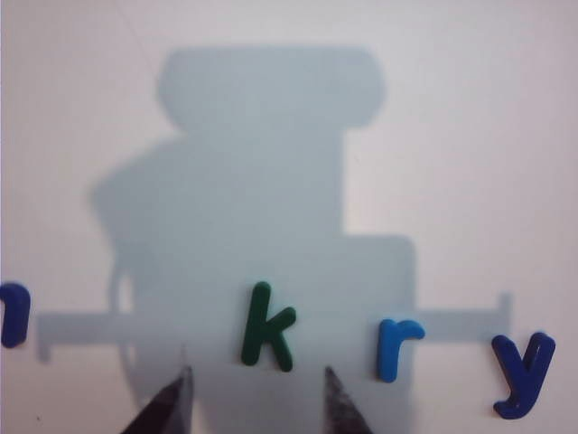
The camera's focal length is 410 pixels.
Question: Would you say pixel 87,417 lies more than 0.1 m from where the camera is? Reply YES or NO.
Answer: YES

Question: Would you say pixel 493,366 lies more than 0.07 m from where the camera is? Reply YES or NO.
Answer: YES

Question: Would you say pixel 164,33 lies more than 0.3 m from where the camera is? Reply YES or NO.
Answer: NO

